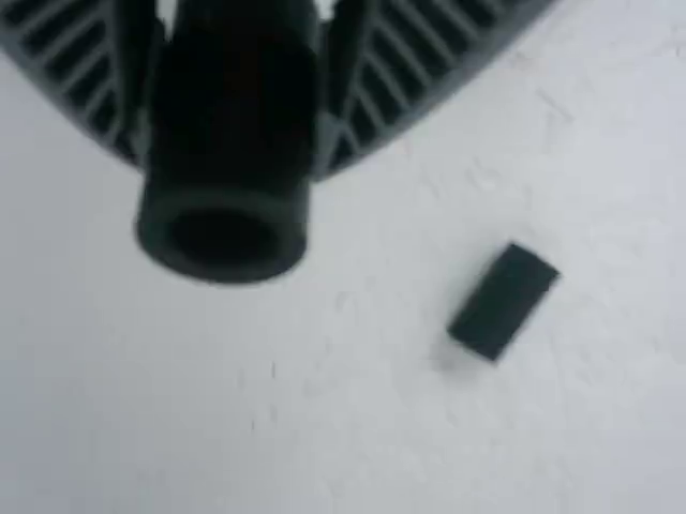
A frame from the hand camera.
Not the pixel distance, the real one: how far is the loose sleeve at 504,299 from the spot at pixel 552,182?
7.4 centimeters
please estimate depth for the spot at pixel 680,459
23.3 centimeters
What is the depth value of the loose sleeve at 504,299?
25.3 centimeters
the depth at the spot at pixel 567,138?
27.5 centimeters
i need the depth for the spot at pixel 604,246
26.0 centimeters
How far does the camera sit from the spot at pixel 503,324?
25.1 centimeters
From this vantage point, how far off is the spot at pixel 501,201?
27.5 centimeters
